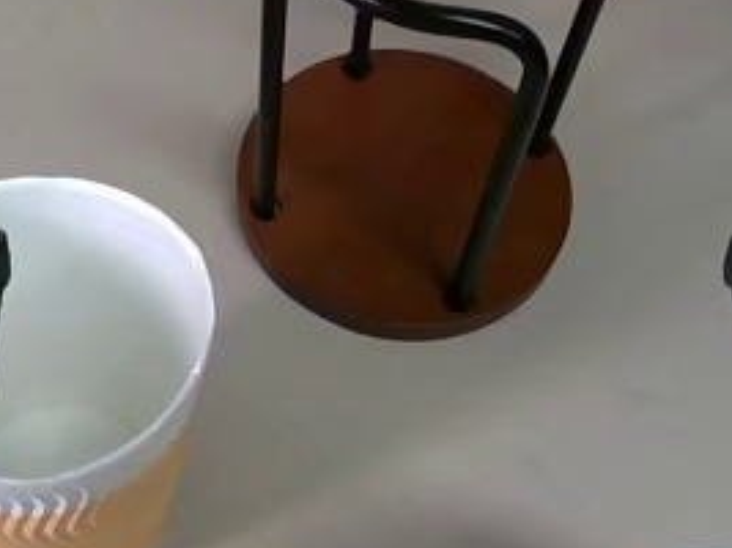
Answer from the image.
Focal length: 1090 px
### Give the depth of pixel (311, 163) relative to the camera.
approximately 339 millimeters

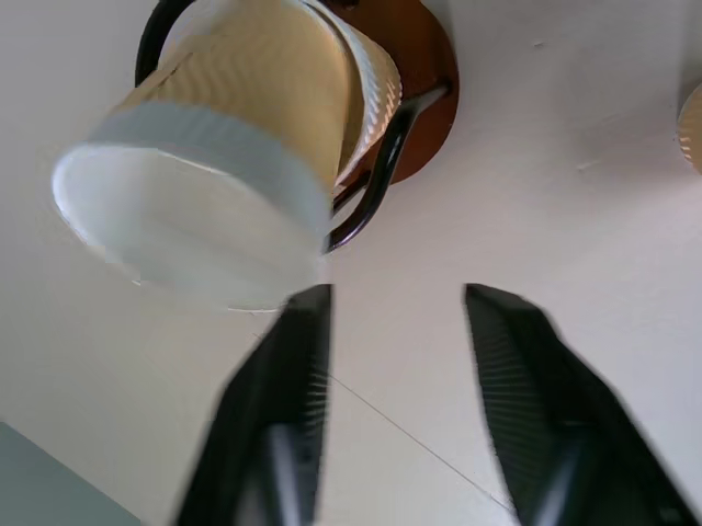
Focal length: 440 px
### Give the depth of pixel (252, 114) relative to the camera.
approximately 109 millimeters

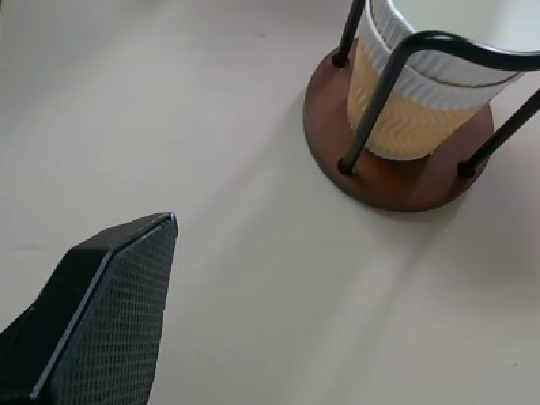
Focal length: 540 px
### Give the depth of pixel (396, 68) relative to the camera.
approximately 182 millimeters

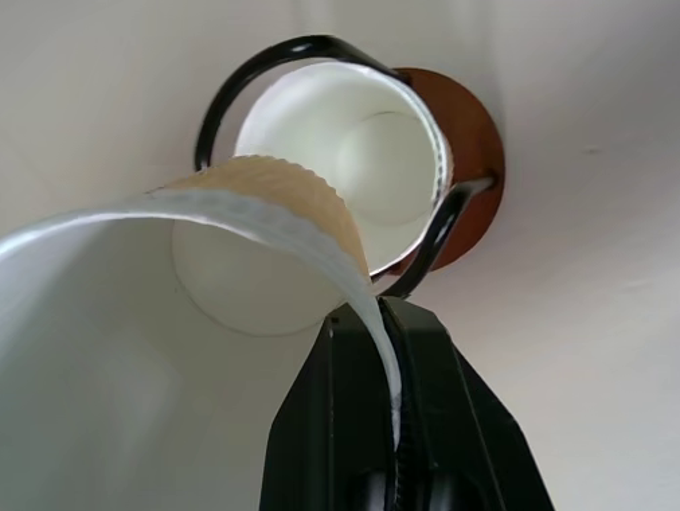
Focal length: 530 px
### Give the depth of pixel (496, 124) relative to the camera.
approximately 261 millimeters

